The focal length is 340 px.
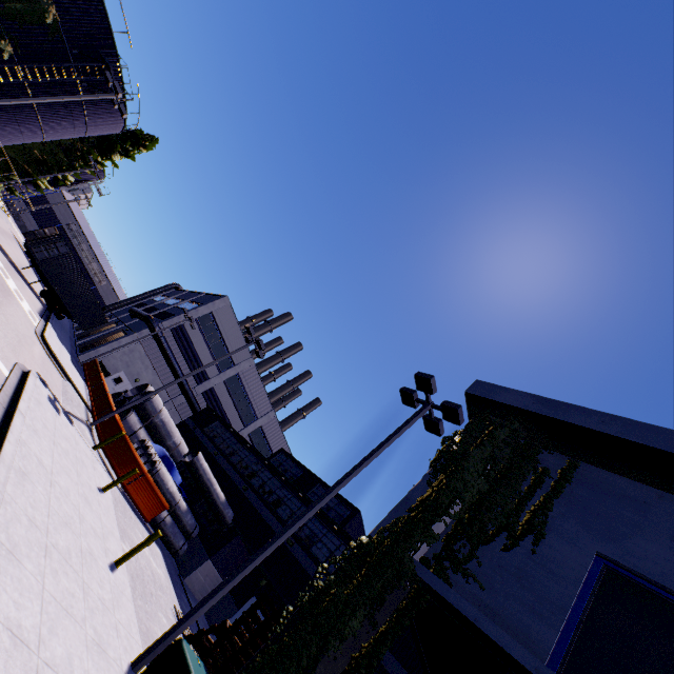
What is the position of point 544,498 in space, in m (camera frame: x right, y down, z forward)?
(4.79, 3.72, 7.75)

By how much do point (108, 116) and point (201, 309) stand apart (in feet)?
59.7

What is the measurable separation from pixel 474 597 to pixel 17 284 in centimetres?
2927

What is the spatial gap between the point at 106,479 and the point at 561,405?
54.2 feet

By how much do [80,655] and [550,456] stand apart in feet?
34.0

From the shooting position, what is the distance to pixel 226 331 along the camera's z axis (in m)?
39.2

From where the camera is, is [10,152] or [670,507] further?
[10,152]

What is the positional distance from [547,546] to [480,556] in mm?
1344

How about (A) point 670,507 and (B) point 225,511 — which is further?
(B) point 225,511

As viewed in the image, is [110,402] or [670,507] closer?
[670,507]

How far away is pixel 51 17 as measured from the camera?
2108cm

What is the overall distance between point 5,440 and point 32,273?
3982cm

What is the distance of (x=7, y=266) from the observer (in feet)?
73.1

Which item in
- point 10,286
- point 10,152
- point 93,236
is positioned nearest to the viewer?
point 10,286

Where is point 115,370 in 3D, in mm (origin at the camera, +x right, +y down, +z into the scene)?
(-21626, 3236, 32875)

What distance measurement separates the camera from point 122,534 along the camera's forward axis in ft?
39.8

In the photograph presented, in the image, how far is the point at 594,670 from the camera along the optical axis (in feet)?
17.3

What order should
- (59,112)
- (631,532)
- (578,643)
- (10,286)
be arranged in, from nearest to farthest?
1. (578,643)
2. (631,532)
3. (10,286)
4. (59,112)

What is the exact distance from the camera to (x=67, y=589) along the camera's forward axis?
5973mm

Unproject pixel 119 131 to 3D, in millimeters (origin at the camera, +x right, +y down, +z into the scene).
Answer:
(-20176, -19101, 31266)

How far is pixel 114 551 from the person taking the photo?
377 inches

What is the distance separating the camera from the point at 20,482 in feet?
21.3

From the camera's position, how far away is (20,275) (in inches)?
1024
